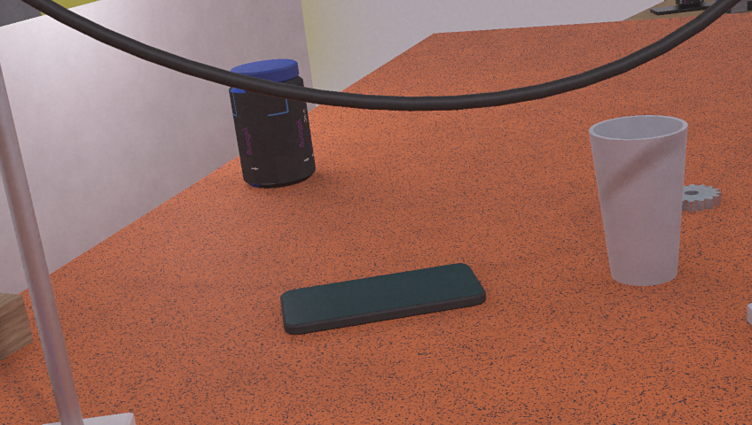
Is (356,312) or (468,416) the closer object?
(468,416)

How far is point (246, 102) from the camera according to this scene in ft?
3.519

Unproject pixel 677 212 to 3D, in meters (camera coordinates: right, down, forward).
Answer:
(0.211, 0.000, 0.735)

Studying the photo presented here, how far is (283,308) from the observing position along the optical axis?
0.767 metres

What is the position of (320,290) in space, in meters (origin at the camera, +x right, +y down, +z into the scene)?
(-0.042, 0.059, 0.791)

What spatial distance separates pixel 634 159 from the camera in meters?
0.711

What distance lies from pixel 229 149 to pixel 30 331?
1025mm

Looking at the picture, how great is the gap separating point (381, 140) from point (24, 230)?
2.371 feet

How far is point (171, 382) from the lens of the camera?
27.16 inches

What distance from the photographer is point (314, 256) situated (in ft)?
2.916

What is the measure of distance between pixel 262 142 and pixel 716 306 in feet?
1.742

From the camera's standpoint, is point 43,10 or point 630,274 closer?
point 43,10

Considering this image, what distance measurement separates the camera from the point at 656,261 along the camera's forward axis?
0.740 m

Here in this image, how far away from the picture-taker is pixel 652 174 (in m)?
0.714

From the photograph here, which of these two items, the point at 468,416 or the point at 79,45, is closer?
the point at 468,416

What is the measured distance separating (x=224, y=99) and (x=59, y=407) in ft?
4.030

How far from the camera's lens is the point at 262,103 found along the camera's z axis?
106.8cm
